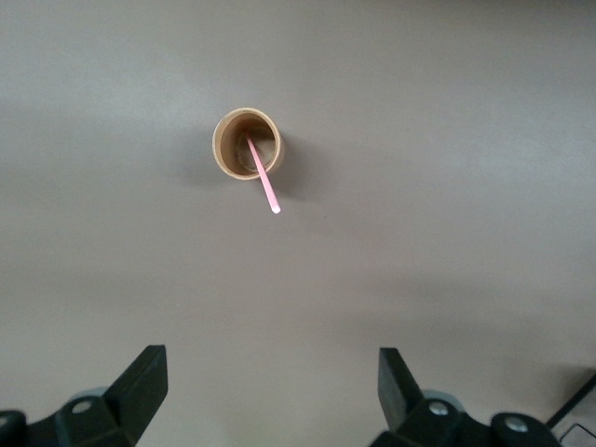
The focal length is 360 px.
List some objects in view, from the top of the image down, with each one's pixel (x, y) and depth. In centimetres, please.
- brown paper cup: [231, 151], 49.3 cm
- pink plastic stick: [270, 195], 36.7 cm

